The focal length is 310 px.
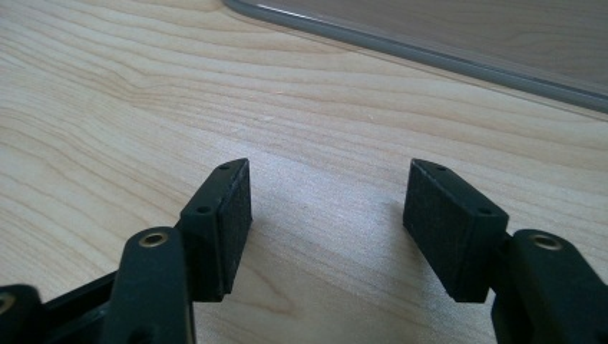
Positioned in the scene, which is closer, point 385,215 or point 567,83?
point 385,215

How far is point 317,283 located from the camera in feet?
0.320

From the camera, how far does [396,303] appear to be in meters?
0.094

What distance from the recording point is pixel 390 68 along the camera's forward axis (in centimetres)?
14.4

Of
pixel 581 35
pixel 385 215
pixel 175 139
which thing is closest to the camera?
pixel 385 215

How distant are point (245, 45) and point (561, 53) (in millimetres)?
149

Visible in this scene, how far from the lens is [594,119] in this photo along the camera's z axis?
12.5 centimetres

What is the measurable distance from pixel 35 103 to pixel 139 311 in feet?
0.481

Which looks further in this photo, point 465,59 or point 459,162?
point 465,59

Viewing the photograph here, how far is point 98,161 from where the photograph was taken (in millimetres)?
124

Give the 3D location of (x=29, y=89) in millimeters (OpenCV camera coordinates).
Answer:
(-129, -39, 146)

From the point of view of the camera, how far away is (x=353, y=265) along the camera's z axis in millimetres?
100

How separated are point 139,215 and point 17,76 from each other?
109 millimetres

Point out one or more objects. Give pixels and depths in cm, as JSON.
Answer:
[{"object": "flat lid", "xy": [459, 43], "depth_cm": 14.9}]

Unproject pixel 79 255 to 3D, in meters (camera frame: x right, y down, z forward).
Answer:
(-0.076, 0.029, 0.105)

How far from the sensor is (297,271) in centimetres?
10.0

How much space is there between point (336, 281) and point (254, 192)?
42mm

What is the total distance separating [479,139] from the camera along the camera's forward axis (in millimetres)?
122
